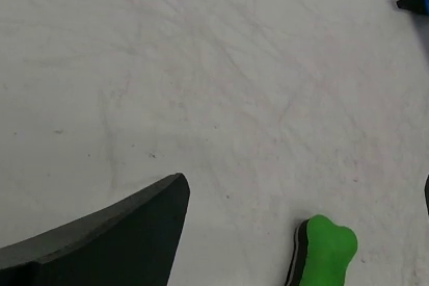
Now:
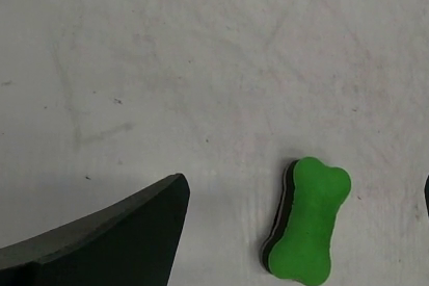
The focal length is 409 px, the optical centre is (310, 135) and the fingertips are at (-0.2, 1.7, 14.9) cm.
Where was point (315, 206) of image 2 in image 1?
[326, 261]
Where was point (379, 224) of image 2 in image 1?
out of view
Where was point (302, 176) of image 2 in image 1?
[314, 231]
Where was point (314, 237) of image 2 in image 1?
out of view
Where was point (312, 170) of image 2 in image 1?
[322, 226]
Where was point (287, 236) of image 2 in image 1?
out of view
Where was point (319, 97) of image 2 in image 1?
[324, 167]
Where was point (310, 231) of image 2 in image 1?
[322, 285]
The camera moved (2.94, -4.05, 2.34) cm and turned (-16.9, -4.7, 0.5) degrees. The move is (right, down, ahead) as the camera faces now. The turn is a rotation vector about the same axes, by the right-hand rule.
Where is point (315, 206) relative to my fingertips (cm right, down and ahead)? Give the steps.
In image 1: (326, 261)
Lens distortion: small
Without the rotation = (326, 261) rotated by (16.9, 4.7, -0.5) degrees = (359, 137)
Disparity in y = 137 − 206 = -69 px
Pixels from centre = 137 − 135 = 2 px
Depth = (focal length × move down − pixels from centre × move ahead) ÷ disparity = (409 × (-4.05) − 2 × 2.34) ÷ (-69) = (-1656.45 − 4.68) ÷ (-69) = -1661.13 ÷ (-69) = 24.1 cm
Right of the camera = (x − centre x) × depth ÷ focal length = (315 − 310) × 24.1 ÷ 409 = 0.3 cm
Down from the camera = (y − centre y) × depth ÷ focal length = (206 − 135) × 24.1 ÷ 409 = 4.2 cm
From the fingertips = (right, down, depth) − fingertips = (0.3, 4.2, 24.1) − (-0.2, 1.7, 14.9) = (0.5, 2.5, 9.2) cm
Between the fingers? no
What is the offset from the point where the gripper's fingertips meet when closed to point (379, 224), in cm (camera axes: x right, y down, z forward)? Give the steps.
In image 1: out of view, so can't triangulate
Depth ≈ 27.9 cm
Right of the camera = (x − centre x) × depth ÷ focal length = (379 − 310) × 27.9 ÷ 409 = 4.7 cm
Down from the camera = (y − centre y) × depth ÷ focal length = (224 − 135) × 27.9 ÷ 409 = 6.1 cm
From the fingertips = (right, down, depth) − fingertips = (4.7, 6.1, 27.9) − (-0.2, 1.7, 14.9) = (4.9, 4.4, 13.0) cm
Between the fingers? no
